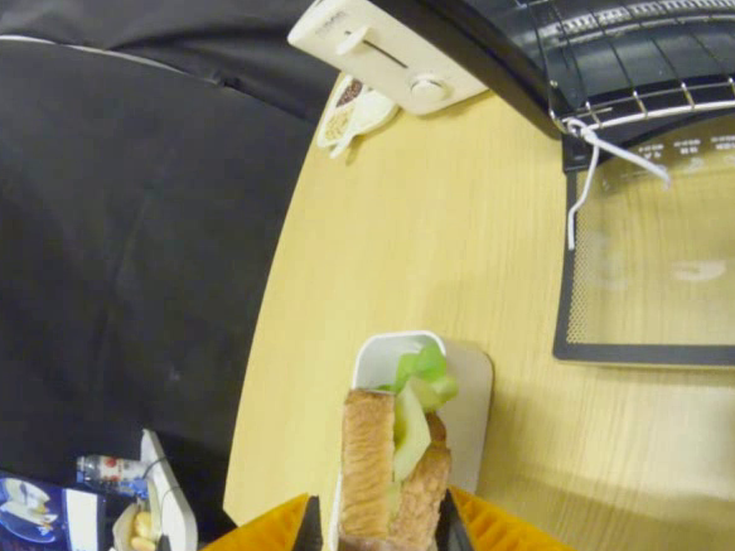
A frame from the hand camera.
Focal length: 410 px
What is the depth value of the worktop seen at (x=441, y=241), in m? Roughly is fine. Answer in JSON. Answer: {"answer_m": 0.26}
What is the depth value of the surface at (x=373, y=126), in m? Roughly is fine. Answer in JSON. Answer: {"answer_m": 0.39}
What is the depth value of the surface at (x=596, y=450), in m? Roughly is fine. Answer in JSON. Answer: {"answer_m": 0.14}
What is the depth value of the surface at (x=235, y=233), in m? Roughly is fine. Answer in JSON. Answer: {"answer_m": 0.83}
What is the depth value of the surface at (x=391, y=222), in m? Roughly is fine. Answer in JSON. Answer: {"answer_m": 0.31}
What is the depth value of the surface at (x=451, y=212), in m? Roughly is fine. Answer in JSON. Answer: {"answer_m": 0.26}
